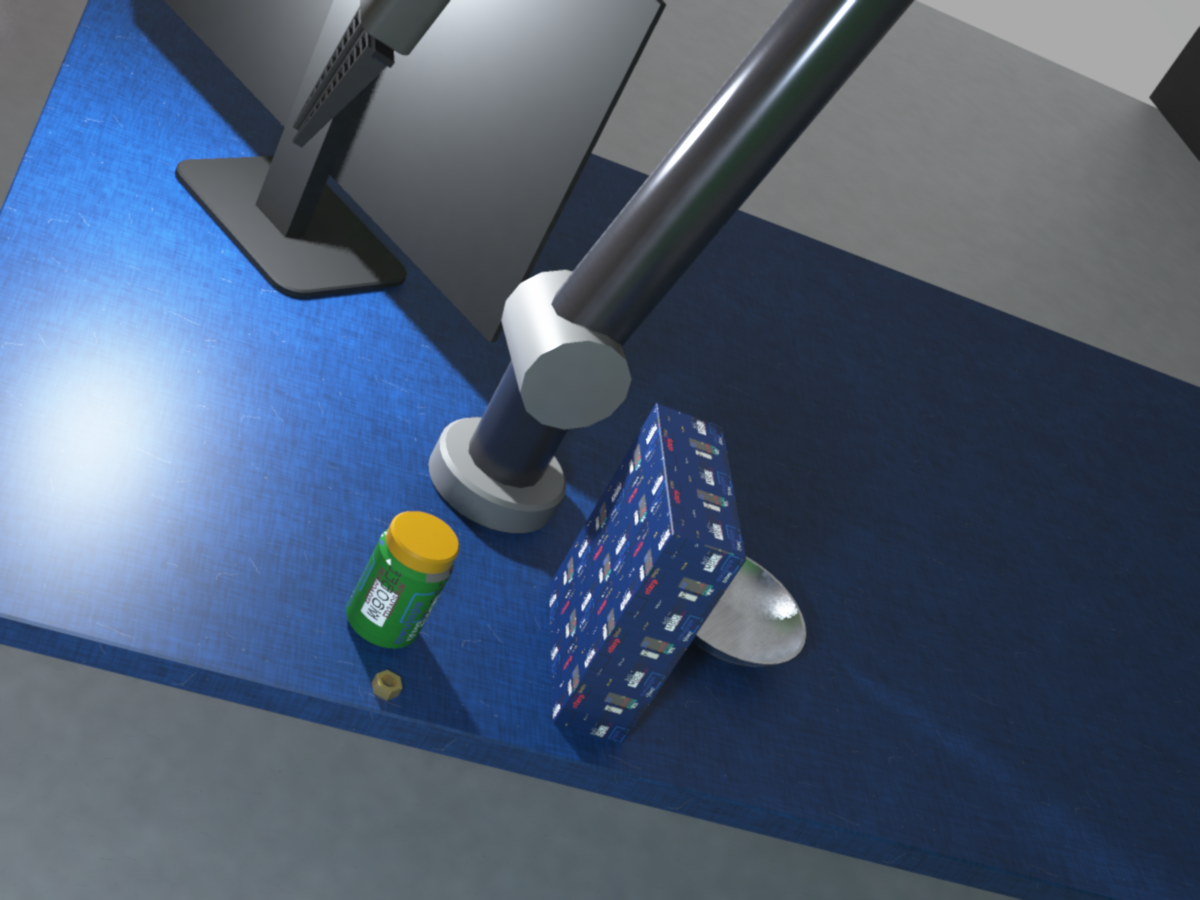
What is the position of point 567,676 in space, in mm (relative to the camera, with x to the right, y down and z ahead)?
(-26, 180, 1316)

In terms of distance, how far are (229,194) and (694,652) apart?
2.205ft

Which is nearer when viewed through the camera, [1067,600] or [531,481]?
[531,481]

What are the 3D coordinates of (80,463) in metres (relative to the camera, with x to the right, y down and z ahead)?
(-0.409, 0.011, 1.301)

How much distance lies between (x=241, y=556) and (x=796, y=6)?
23.73 inches

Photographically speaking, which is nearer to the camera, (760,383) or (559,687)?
(559,687)

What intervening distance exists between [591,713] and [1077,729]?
58.3cm

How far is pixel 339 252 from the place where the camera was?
168.7 centimetres

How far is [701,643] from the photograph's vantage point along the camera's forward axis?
142.8cm

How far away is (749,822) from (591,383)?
38.4cm

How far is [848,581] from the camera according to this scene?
5.431 ft

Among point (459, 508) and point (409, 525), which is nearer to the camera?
point (409, 525)

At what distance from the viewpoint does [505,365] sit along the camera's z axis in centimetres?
168.1

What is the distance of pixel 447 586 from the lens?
1.381 metres

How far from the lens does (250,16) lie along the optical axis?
5.524 ft

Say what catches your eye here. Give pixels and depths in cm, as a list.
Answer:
- monitor [417, 141]: 155.5 cm
- box [643, 574]: 122.8 cm

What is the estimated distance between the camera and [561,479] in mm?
1509

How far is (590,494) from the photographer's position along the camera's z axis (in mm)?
1574
